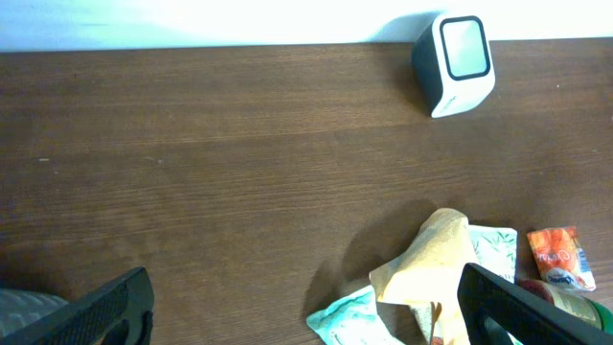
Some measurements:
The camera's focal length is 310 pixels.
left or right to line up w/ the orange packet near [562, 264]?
right
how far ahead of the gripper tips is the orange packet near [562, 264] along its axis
22.9 centimeters
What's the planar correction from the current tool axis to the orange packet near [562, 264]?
right: 32.3 centimeters, down: 20.2 centimeters
